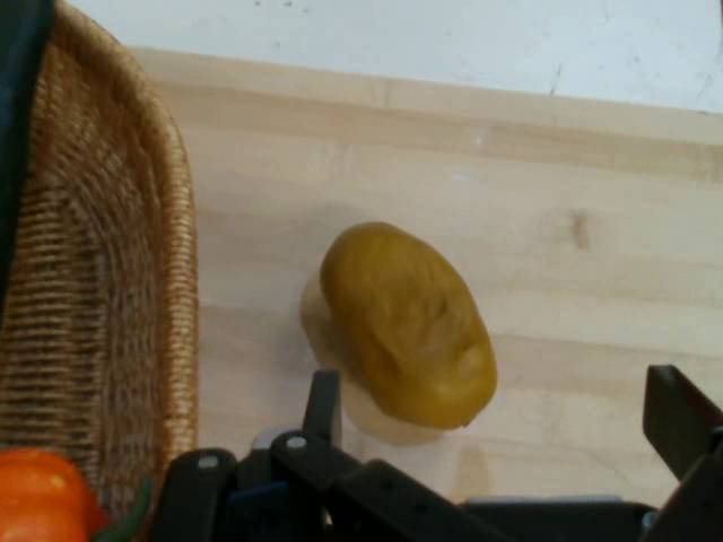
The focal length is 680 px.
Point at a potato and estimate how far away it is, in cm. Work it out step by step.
Pixel: (407, 325)
Endpoints: (358, 223), (463, 425)
Size in the image = √((463 - 358)² + (425 - 223)²) = 228 px
True size ≈ 9.2 cm
Distance = focal length × true size / size in the image = 680 × 9.2 / 228 = 27.4 cm
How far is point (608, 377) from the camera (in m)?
0.32
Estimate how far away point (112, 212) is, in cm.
31.7
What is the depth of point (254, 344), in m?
0.31
